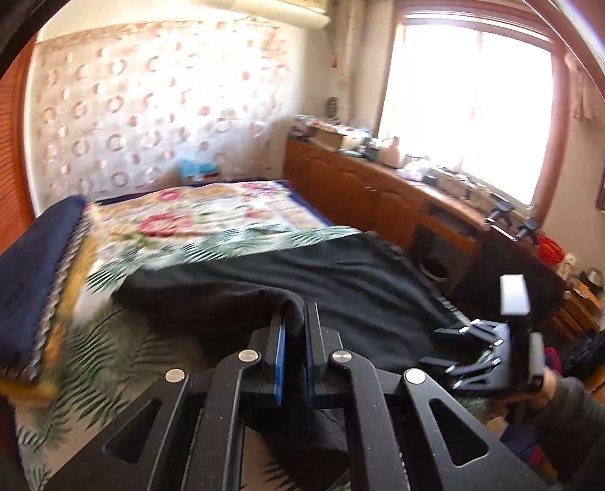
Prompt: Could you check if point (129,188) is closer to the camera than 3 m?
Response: Yes

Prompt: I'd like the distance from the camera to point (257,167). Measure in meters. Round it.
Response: About 2.1 m

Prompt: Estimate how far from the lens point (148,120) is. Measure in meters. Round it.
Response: About 1.4 m

